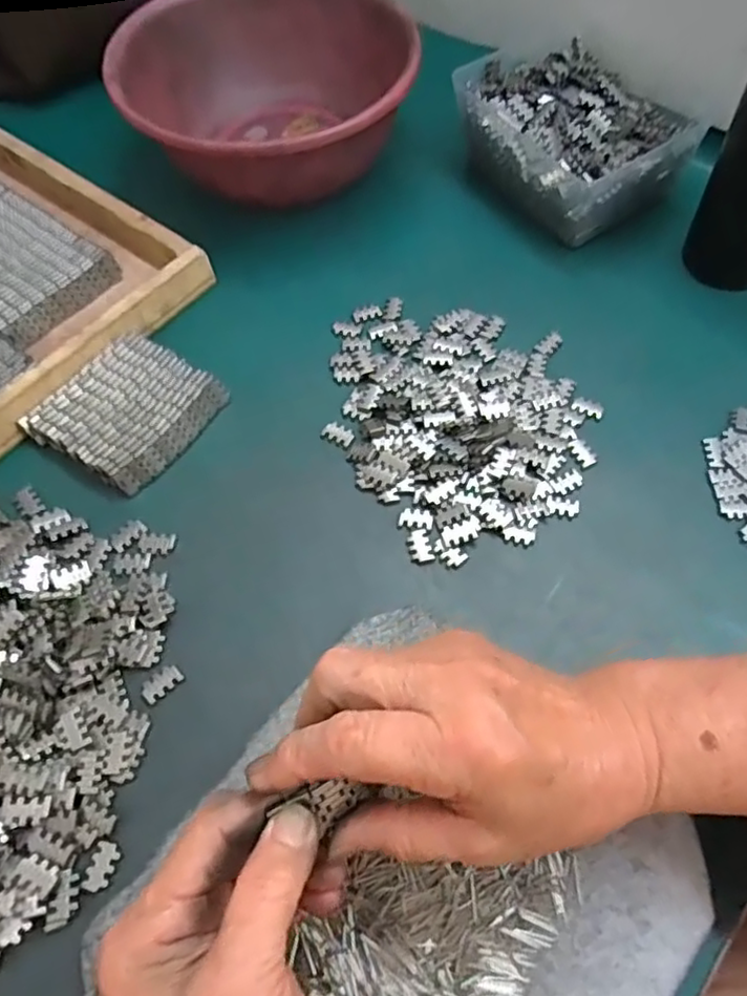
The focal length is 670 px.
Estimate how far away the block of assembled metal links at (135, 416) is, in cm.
41.2
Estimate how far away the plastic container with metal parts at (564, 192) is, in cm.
50.5
